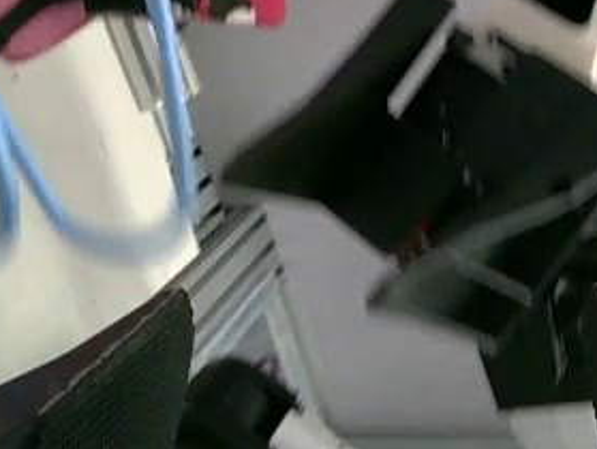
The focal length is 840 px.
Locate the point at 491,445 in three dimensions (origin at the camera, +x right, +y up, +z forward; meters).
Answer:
(0.208, -0.238, 0.887)

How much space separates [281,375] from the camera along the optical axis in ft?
2.863

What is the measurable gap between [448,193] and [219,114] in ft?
1.675

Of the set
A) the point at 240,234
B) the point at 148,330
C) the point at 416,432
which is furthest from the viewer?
the point at 416,432

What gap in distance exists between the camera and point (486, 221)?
10.68 inches

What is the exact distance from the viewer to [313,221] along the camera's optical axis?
0.849m

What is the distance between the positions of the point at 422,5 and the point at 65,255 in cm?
38.5

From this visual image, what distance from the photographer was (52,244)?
615mm

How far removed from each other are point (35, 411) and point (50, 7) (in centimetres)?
34.2

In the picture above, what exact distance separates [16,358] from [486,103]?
388 millimetres

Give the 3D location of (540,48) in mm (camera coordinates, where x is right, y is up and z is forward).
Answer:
(97, 71, 326)

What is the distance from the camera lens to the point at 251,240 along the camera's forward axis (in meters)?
0.841

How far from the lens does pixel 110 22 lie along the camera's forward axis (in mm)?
681

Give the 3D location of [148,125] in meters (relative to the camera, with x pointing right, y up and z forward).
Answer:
(-0.125, 0.084, 0.723)

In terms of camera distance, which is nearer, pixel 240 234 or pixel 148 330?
pixel 148 330

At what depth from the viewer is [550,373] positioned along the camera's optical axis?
15.78 inches

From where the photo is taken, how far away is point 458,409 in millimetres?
885

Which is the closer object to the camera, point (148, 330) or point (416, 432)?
point (148, 330)

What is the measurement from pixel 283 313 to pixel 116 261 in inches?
10.12

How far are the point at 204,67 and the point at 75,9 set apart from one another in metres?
0.381

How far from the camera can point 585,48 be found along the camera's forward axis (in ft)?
1.042

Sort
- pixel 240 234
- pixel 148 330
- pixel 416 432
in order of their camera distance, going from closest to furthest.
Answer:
pixel 148 330 → pixel 240 234 → pixel 416 432
